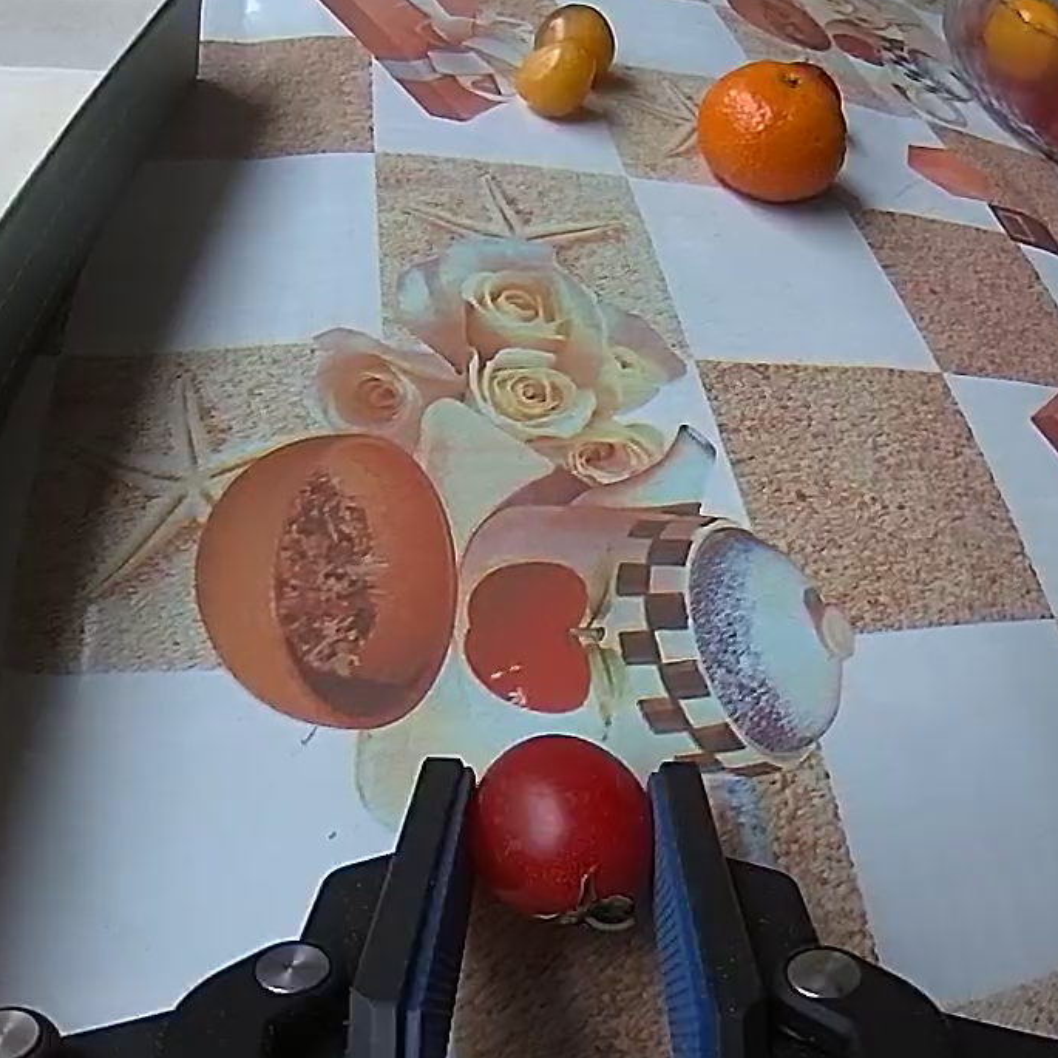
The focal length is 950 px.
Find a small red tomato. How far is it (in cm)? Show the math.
Position in the image: (556, 825)
Edges: (551, 918), (574, 738)
Span in the image = √((574 − 551)² + (918 − 738)²) = 181 px
Real span ≈ 2.3 cm
Distance = focal length × real span ÷ span in the image = 950 × 2.3 ÷ 181 = 12.1 cm
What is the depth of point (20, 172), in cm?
18.4
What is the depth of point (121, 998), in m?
0.10
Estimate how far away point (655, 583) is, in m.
0.16
